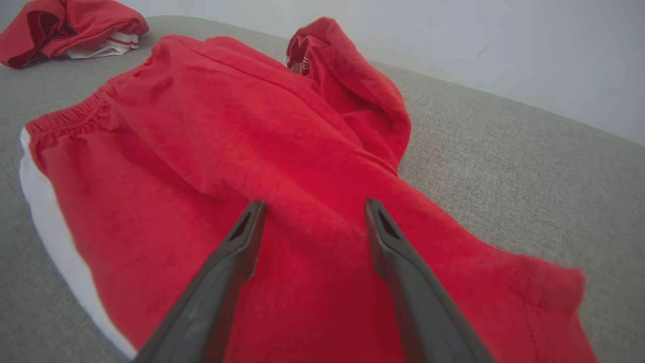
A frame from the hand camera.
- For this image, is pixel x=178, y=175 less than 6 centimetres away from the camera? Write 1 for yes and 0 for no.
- 0
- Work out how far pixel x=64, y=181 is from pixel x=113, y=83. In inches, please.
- about 2.8 inches
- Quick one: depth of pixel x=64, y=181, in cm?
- about 13.5 centimetres
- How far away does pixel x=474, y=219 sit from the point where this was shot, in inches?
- about 5.5 inches
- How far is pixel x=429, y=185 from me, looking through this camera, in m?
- about 0.155 metres
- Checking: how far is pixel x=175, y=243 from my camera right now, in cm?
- about 12.1 centimetres
